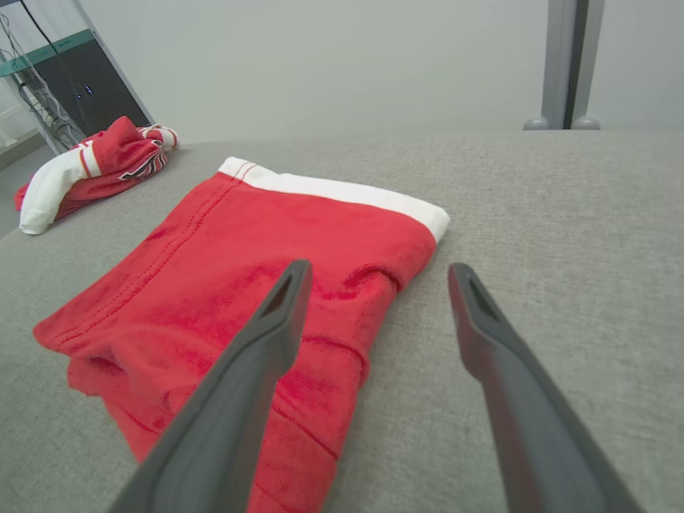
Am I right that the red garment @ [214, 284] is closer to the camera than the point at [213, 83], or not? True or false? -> True
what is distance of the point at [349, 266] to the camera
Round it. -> 15 centimeters from the camera.
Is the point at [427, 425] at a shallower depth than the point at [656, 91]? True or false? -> True
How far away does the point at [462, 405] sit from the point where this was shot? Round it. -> It's about 13 centimeters away.
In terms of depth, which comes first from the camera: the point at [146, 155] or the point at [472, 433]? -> That's the point at [472, 433].
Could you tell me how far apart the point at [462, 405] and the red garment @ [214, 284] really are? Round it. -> Best guess: 12 centimeters.
